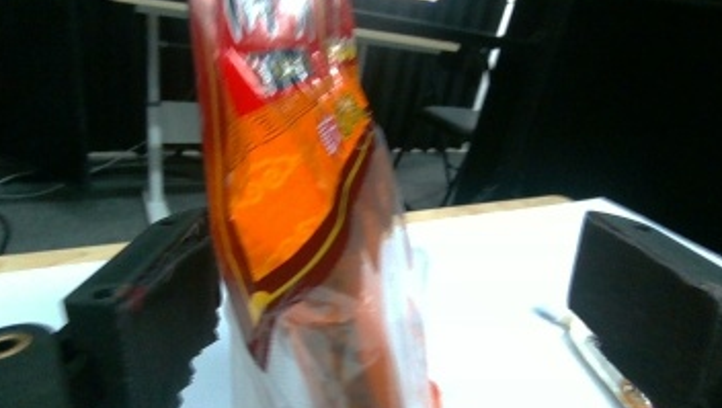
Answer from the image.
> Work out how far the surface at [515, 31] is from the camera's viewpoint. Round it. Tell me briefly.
Close to 145 centimeters.
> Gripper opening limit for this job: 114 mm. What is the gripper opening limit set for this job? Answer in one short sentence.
The gripper opening limit is 114 mm.
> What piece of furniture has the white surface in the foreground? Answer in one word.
Table
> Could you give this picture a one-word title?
Packet
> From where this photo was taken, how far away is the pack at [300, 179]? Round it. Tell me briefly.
7 centimeters from the camera.
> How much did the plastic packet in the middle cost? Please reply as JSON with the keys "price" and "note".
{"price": null, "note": "The photo doesn't show what the packet cost, so I can't tell."}
